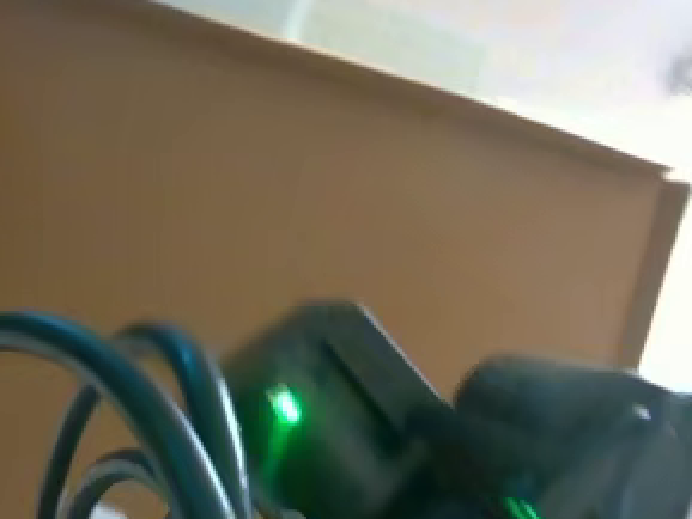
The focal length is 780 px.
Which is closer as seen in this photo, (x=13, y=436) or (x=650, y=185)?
(x=13, y=436)

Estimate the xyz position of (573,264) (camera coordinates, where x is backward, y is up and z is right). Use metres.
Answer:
(-0.924, -0.006, 0.255)

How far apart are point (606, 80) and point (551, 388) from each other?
235.2 centimetres

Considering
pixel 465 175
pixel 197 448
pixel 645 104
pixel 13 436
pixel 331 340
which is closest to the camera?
pixel 197 448

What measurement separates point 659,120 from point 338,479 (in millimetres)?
2475

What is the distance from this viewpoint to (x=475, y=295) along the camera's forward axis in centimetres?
90.8

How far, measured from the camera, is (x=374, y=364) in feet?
0.881

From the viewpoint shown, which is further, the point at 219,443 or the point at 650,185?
the point at 650,185

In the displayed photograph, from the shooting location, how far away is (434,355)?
899mm

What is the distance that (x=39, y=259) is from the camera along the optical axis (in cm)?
83.5

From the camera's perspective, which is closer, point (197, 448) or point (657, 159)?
point (197, 448)

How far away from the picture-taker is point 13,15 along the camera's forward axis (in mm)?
851

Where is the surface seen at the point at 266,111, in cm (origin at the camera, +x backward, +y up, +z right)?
(-88.0, 16.7, -9.1)

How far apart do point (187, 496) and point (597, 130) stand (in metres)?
2.502

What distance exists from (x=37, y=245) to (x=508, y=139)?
0.546 m

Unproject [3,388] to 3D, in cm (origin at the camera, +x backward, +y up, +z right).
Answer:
(-82.0, -14.4, -38.0)

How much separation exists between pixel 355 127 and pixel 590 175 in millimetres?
273

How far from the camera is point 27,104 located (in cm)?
84.4

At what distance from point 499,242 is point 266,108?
0.998 ft

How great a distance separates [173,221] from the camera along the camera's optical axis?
860 mm

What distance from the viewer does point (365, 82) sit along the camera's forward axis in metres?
0.899

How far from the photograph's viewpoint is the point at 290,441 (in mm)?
251

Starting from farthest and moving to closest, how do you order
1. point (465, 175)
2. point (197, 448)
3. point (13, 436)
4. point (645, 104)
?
point (645, 104) > point (465, 175) > point (13, 436) > point (197, 448)
